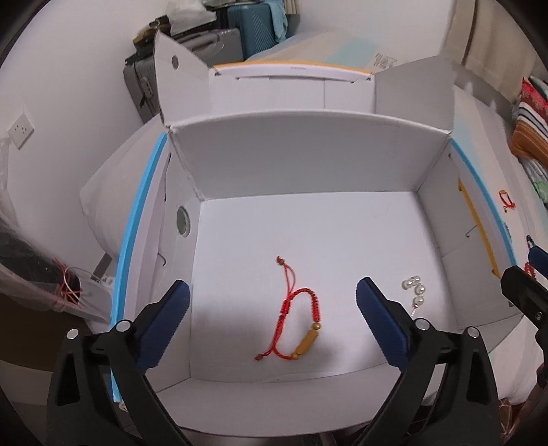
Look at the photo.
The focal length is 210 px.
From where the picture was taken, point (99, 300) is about 59.8 cm away.
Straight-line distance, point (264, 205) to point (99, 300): 83.4 cm.
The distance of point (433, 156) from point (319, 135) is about 16.8 cm.
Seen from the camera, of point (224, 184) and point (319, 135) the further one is point (224, 184).
